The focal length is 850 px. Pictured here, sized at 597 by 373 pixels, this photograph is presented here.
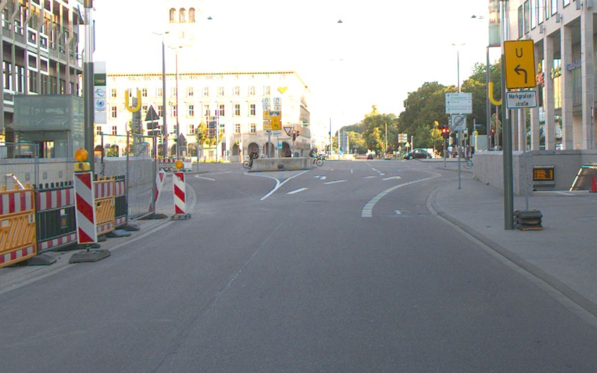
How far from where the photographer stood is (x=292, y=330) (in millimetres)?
7273

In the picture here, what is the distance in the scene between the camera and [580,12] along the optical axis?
166 feet

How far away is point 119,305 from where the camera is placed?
8.71m

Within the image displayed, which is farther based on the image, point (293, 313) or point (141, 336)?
point (293, 313)

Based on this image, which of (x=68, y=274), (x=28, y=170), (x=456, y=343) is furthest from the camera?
(x=28, y=170)

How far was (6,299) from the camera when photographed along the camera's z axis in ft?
31.5

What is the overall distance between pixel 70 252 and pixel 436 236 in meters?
6.35

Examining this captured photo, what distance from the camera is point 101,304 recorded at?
8.90 m

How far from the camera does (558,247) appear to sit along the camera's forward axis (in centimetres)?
1290

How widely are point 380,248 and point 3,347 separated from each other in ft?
24.5

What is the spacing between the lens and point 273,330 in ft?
23.8

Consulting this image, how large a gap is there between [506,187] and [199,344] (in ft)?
82.8

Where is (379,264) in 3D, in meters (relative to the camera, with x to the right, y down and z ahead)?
(1.11, 1.01, 11.50)

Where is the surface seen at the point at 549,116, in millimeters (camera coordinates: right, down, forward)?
(18104, -4814, 60191)

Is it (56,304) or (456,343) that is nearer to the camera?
(456,343)

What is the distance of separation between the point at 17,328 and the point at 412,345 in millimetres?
3519

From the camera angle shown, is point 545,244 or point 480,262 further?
point 545,244

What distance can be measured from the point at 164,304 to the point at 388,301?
2.24 metres

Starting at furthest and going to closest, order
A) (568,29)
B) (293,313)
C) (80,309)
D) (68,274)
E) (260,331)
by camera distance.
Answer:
(568,29), (68,274), (80,309), (293,313), (260,331)

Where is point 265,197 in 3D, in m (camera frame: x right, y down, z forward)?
(-1.11, 0.35, 28.82)

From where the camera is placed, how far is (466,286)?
9.54 m

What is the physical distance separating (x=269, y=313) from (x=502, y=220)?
11360mm

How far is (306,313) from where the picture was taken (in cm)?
801
